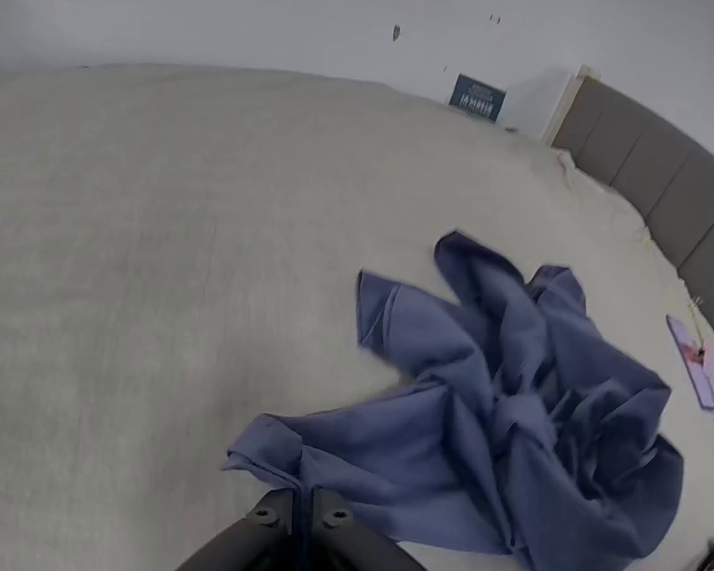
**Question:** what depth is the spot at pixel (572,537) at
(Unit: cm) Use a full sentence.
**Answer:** The depth at the spot at pixel (572,537) is 14.8 cm.

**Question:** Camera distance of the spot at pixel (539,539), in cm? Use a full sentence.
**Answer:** The z-distance from the camera to the spot at pixel (539,539) is 15.5 cm.

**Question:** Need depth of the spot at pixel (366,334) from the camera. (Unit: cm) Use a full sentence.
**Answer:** The distance between the lens and the spot at pixel (366,334) is 24.6 cm.

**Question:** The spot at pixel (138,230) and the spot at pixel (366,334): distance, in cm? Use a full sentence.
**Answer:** In the real scene, the spot at pixel (138,230) and the spot at pixel (366,334) are separated by 20.2 cm, point to point.

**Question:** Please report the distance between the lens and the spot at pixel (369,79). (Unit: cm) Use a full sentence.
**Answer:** The range from the camera to the spot at pixel (369,79) is 96.6 cm.

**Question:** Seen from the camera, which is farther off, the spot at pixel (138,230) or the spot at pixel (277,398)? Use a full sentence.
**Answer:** Of the spot at pixel (138,230) and the spot at pixel (277,398), the camera is farther from the spot at pixel (138,230).

